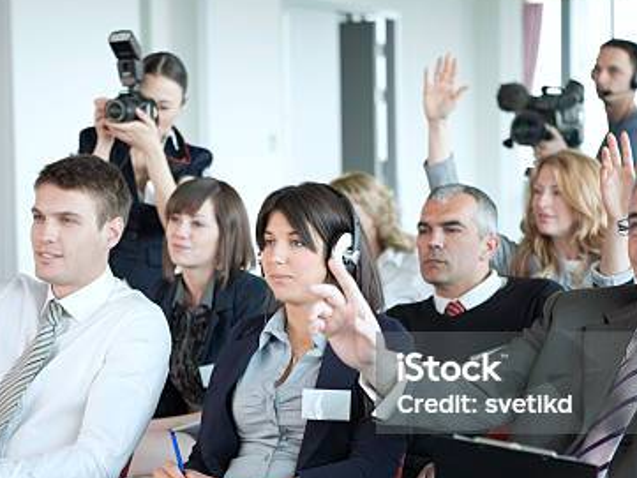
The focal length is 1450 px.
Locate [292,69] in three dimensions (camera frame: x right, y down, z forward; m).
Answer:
(-0.24, -1.52, 13.03)

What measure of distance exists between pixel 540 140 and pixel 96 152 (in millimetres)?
2099

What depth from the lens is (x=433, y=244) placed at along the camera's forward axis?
14.3 feet

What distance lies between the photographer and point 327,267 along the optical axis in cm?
338

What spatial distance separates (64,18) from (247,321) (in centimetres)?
532

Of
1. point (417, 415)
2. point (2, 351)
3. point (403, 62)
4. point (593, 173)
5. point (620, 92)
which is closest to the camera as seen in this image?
point (417, 415)

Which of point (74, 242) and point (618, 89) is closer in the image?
point (74, 242)

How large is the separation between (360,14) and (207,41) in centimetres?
361

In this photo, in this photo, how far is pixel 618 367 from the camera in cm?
299

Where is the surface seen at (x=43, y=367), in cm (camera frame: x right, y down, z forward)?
(-68, 32, 357)

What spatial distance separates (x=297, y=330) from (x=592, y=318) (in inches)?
27.8

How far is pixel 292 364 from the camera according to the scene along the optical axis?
3.40 meters

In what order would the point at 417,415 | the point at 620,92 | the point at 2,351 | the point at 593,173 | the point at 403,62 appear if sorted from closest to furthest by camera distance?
the point at 417,415 → the point at 2,351 → the point at 593,173 → the point at 620,92 → the point at 403,62

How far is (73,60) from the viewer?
854 centimetres

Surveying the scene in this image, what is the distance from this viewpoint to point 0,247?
826 centimetres

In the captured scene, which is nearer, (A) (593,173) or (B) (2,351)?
(B) (2,351)

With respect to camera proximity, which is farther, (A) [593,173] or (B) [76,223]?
(A) [593,173]

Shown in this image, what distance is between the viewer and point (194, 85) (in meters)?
10.3

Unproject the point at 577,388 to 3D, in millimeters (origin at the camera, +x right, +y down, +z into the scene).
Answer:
(540, 313, 3035)

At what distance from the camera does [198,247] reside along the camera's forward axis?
180 inches

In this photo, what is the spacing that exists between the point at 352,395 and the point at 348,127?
1094 centimetres

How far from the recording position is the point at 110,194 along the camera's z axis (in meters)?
3.73

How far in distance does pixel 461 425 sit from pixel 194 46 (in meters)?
7.46
